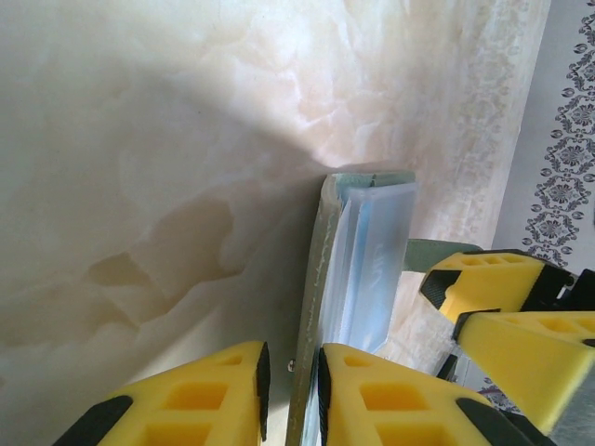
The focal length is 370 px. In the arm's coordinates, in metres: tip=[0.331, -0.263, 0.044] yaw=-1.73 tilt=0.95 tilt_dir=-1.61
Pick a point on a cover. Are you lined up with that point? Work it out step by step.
Cover: pixel (314, 279)
Spot straight below the gripper: (218, 321)
Error right in the image ~ 0.019 m
Error up in the image ~ 0.012 m
Image right, in the arm's axes = (cos(yaw), sin(yaw)) = (cos(-1.73), sin(-1.73)) = (-0.159, -0.987)
Image up, in the arm's axes = (-sin(yaw), cos(yaw)) = (0.987, -0.159)
Move = error right * image right + error up * image up = 0.019 * (-0.159, -0.987) + 0.012 * (0.987, -0.159) = (0.009, -0.021) m
New position = tip + move = (0.331, -0.263) + (0.009, -0.021) = (0.340, -0.284) m
Distance to move = sqrt(0.009**2 + (-0.021)**2) = 0.023 m
Lined up (within 0.02 m)? 0.023 >= 0.02, so no
